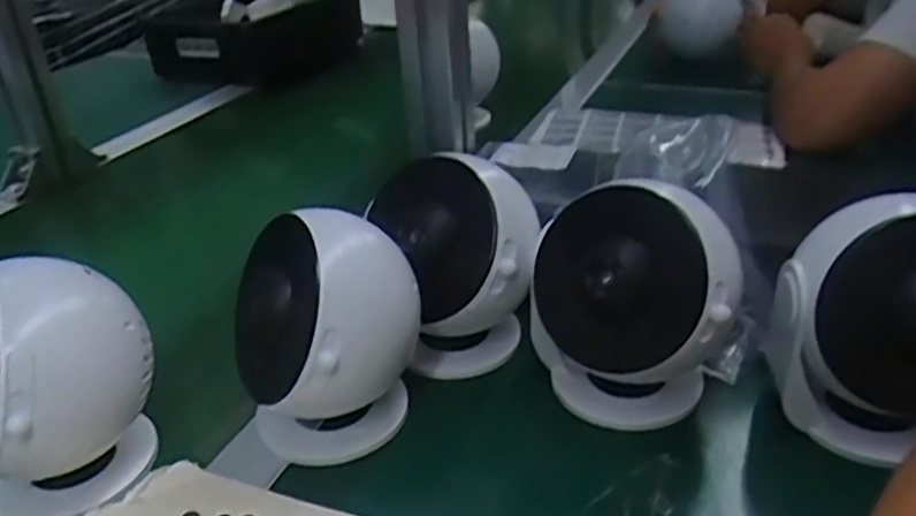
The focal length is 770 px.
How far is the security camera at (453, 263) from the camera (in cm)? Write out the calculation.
Edges: (452, 152), (452, 380)
True size ≈ 13.7 cm
Size in the image = 380 - 152 = 228 px
Depth = focal length * true size / size in the image = 770 * 13.7 / 228 = 46.3 cm
